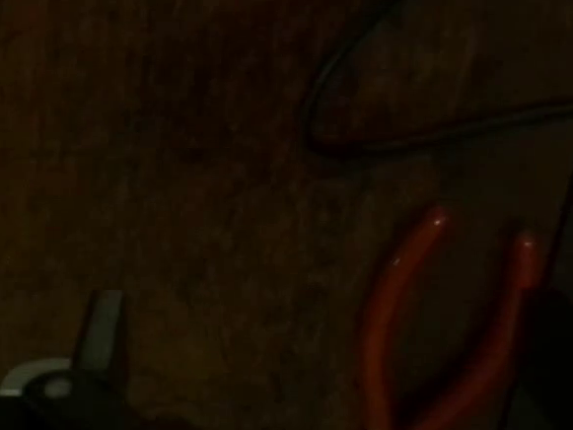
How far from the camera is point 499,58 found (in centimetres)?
22.1

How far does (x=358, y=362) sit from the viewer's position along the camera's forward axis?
0.25m

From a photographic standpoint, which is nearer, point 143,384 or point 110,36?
point 110,36

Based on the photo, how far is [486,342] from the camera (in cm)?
24.8

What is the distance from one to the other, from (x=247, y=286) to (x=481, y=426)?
3.75 inches

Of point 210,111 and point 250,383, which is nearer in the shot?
point 210,111

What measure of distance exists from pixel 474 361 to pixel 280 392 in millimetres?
65

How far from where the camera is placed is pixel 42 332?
0.24 meters

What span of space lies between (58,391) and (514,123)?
16.4 cm

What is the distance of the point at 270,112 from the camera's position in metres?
0.22

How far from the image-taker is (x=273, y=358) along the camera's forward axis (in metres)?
0.25

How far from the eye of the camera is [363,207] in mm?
233

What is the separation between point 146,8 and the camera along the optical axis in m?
0.21

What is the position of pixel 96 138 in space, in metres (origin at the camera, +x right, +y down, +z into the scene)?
(-0.060, -0.024, 0.225)

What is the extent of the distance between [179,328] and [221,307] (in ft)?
0.06

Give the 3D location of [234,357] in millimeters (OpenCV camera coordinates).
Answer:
(-18, 49, 248)

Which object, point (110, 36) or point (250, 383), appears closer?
point (110, 36)

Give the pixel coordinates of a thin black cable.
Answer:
(424, 140)
